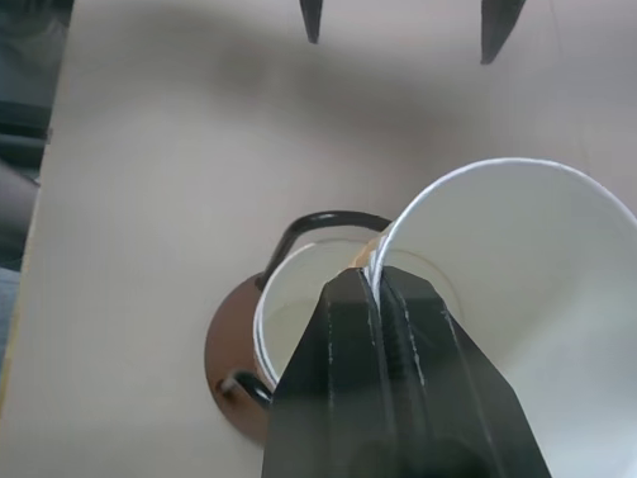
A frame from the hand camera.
How far does the camera sit from point (283, 152)? -> Around 343 millimeters.
How far off is point (386, 282) from whoever took this picture? -> Around 84 millimeters.
Could you estimate how far point (312, 15) is from the camera? -> Around 190 millimeters.
what is distance between point (193, 330) and point (386, 282) -> Around 232 millimeters.
Please tell me the depth of point (220, 83) as seen from the camera. -> Around 349 millimeters.
